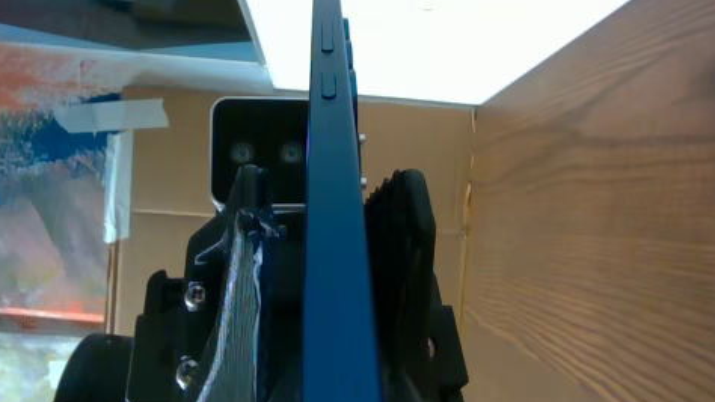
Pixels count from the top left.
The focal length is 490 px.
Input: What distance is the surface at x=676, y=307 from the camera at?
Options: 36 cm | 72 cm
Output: 36 cm
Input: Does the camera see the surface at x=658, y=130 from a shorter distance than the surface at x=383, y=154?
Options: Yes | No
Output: Yes
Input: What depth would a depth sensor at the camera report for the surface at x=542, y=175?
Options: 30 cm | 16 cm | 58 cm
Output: 58 cm
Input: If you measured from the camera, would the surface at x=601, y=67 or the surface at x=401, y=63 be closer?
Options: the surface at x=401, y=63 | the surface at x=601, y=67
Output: the surface at x=601, y=67
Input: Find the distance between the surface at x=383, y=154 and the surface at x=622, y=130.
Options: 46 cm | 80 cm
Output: 46 cm
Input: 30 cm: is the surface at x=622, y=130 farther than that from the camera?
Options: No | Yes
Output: Yes
